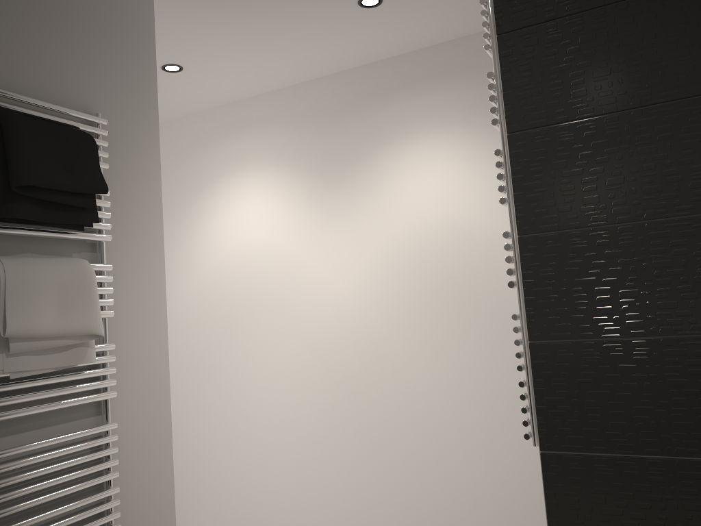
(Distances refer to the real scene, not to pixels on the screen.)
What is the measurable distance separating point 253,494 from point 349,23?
8.40 ft

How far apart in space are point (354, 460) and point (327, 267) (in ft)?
3.32

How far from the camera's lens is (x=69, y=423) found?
169 cm

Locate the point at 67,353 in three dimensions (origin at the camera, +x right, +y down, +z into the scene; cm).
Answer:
(-76, 30, 163)

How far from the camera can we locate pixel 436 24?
284 cm

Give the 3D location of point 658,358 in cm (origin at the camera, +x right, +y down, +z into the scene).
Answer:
(73, 28, 145)

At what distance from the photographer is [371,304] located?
3.14 meters

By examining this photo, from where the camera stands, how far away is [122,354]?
1874 mm

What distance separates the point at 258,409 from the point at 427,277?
1267 millimetres

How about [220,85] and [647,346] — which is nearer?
[647,346]

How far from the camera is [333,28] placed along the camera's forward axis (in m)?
2.79

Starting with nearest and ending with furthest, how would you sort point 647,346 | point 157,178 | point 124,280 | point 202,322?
point 647,346
point 124,280
point 157,178
point 202,322

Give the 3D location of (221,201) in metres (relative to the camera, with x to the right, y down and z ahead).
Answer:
(-0.78, -0.25, 3.65)

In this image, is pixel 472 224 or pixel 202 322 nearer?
pixel 472 224

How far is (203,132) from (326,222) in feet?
3.51

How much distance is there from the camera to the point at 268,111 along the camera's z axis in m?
3.52

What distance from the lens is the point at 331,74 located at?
3.33 meters

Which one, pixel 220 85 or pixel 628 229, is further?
pixel 220 85

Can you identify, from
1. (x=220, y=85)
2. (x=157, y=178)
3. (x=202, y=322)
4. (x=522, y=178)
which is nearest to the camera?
(x=522, y=178)

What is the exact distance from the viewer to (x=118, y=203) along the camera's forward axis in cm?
193

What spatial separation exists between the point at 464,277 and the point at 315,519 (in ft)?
5.00

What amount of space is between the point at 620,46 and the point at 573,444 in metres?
1.00

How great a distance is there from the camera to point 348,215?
3.23 metres
